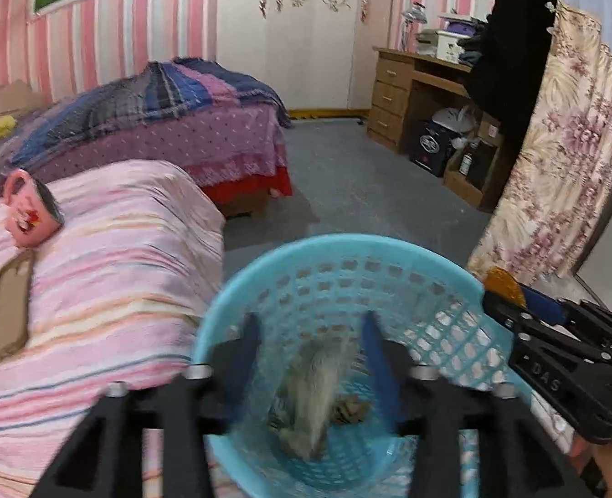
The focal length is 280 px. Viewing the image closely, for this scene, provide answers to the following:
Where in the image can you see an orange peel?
(504, 282)

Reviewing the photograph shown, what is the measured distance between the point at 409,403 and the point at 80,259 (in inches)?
11.85

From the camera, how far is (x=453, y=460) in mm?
43

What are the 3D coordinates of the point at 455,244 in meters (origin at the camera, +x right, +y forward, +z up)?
(0.646, 1.100, 0.020)

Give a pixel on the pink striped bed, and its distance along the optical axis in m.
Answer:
(105, 280), 0.206 m

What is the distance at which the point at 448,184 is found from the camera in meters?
1.502

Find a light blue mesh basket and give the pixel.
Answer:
(406,261)

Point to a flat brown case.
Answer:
(9, 312)

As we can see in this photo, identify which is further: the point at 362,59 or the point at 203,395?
the point at 362,59

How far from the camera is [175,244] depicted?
0.975 feet

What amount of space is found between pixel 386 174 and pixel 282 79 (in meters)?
1.258

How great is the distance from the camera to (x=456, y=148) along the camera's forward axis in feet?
4.783

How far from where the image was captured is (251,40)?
66.76 inches

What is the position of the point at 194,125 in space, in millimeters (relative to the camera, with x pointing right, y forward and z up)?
(-339, 753, 375)

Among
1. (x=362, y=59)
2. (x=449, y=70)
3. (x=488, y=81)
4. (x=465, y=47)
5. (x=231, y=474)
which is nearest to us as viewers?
(x=231, y=474)

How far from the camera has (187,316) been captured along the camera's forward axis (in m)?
0.222

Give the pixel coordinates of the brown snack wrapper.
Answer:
(317,394)

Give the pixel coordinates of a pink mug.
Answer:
(30, 216)

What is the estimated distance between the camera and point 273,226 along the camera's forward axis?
43.71 inches

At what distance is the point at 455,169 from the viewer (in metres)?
1.479

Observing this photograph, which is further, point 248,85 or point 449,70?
point 449,70

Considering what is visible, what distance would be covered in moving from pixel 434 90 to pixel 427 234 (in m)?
1.144

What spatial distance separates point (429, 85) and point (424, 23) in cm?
55.0
